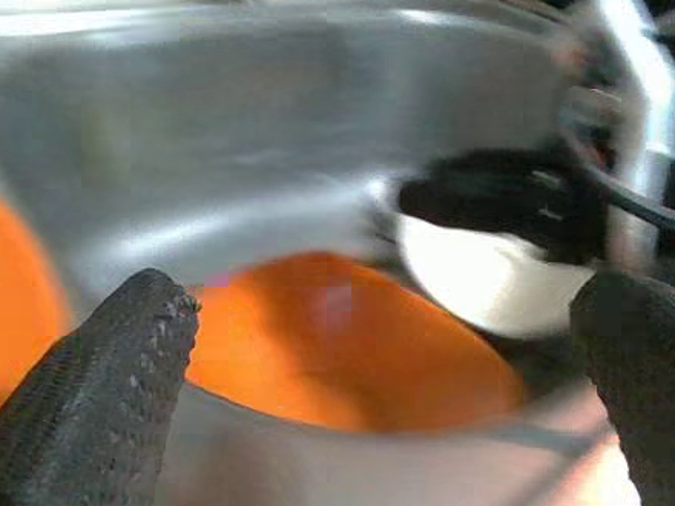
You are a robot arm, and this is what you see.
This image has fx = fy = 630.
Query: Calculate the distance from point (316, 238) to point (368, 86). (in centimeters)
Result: approximately 15cm
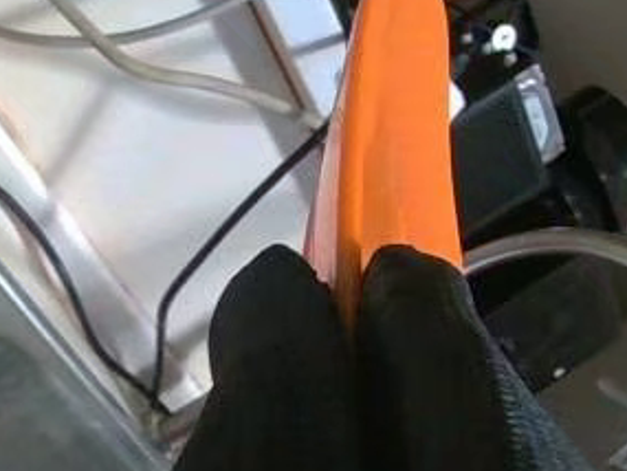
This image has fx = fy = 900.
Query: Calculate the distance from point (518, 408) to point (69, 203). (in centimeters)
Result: approximately 51cm
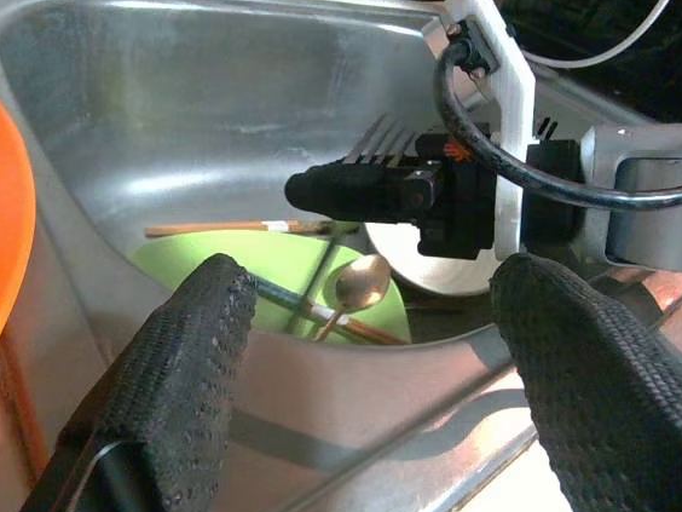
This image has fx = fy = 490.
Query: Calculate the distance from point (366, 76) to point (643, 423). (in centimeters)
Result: approximately 51cm
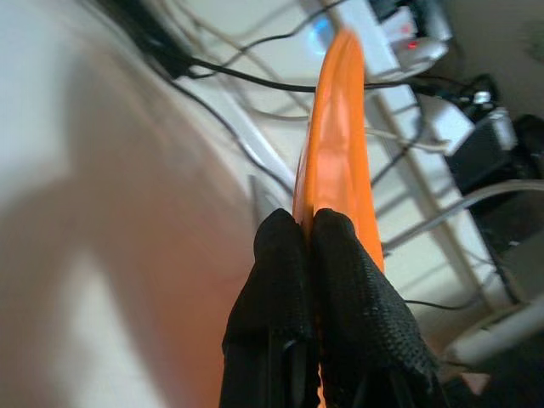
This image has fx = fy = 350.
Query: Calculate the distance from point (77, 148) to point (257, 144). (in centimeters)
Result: approximately 35cm
